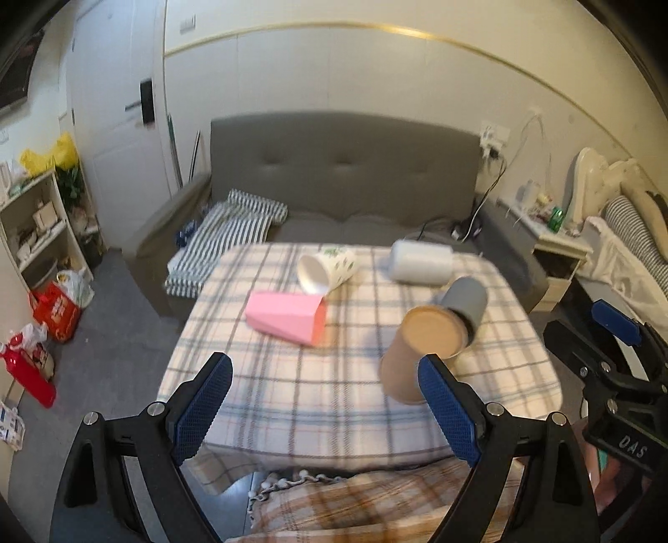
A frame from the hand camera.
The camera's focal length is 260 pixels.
* **approx. length of the white cup @ column 323, row 270:** 0.100 metres
* **farther one between the nightstand @ column 539, row 242 and the brown paper cup @ column 430, row 328:** the nightstand
* **the white cup @ column 323, row 270 aperture needed:** 0.060 metres
* **the plaid blanket @ column 316, row 408 to the brown paper cup @ column 430, row 328 straight line:** 0.152 metres
* **the white cup @ column 323, row 270 camera depth:** 0.369 metres
